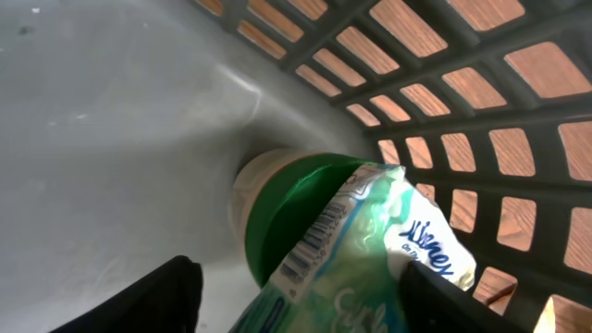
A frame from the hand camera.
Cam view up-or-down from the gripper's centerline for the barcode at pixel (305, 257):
Up
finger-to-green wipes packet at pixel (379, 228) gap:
3cm
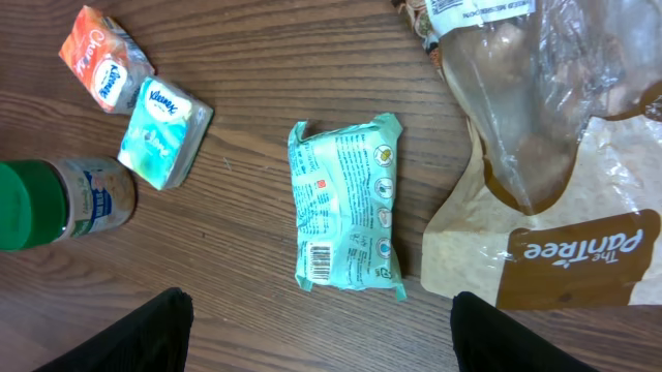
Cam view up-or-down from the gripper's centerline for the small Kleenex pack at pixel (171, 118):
Up
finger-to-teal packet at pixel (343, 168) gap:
12cm
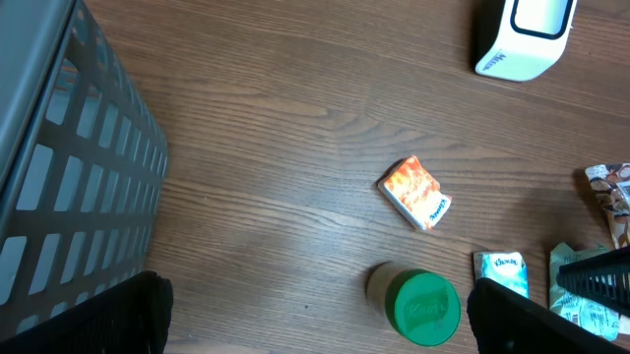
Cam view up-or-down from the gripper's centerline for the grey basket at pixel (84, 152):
Up
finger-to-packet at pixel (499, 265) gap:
35cm
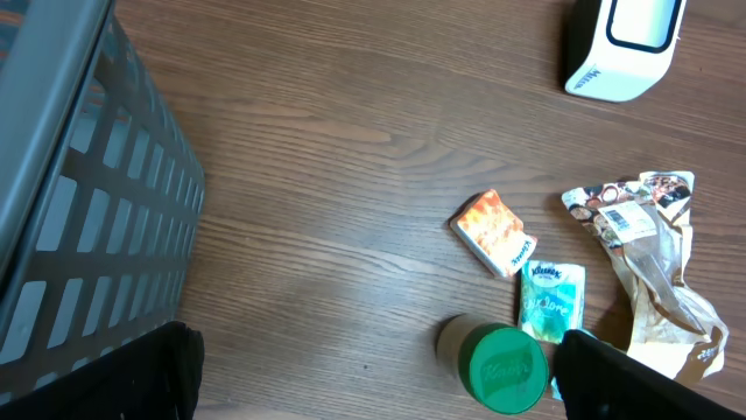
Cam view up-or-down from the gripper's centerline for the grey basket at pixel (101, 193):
Up
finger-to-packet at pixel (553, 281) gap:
31cm
